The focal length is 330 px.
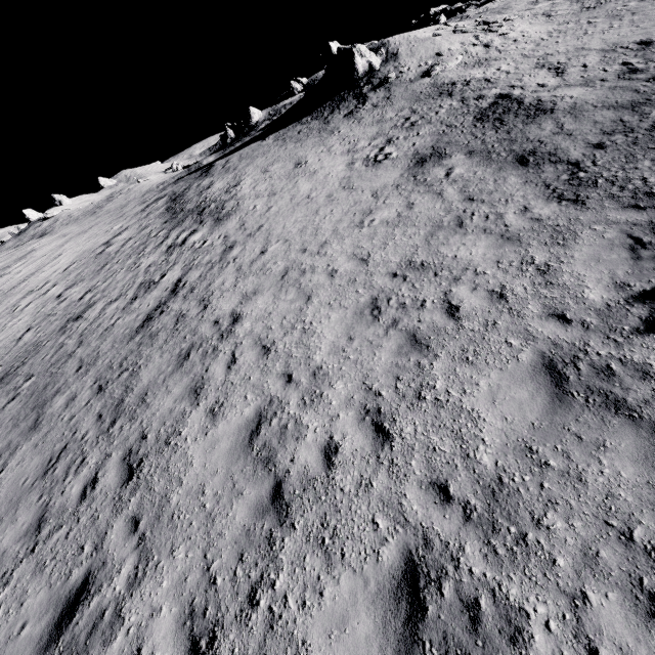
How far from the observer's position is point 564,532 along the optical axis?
4.07 m

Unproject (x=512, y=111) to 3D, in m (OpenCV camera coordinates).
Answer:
(8.33, -9.76, 14.77)

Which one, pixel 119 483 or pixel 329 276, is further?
pixel 329 276

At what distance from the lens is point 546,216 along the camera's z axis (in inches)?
345

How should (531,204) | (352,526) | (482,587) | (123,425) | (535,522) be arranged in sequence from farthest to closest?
(531,204) → (123,425) → (352,526) → (535,522) → (482,587)

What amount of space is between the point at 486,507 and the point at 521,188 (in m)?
9.56

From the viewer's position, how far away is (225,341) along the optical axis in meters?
9.76

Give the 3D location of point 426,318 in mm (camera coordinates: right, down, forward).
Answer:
(2298, -202, 7621)

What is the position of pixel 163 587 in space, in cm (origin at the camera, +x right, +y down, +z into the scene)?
(-268, 425, 534)

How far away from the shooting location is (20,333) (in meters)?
15.9

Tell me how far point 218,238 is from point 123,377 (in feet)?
26.9

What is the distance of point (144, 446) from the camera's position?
780 cm

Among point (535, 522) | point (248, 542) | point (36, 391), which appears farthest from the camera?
point (36, 391)

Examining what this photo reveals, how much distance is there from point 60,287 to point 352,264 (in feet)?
60.1

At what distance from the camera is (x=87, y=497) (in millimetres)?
7266

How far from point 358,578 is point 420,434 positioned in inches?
91.2

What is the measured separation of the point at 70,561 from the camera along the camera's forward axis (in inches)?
247

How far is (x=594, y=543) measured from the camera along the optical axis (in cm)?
389

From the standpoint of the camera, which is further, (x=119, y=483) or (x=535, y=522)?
(x=119, y=483)

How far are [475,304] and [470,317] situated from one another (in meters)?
0.44

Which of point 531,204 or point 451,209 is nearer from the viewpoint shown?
point 531,204

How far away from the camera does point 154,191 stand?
114 feet

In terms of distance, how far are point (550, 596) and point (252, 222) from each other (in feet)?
52.1
